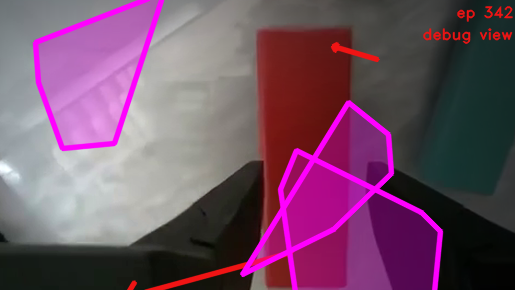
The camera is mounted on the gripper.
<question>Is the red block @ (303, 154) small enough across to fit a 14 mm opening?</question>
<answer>No</answer>
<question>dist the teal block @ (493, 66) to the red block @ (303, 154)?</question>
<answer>The distance is about 65 mm.</answer>
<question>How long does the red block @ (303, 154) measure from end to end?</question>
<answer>Somewhere around 87 mm.</answer>
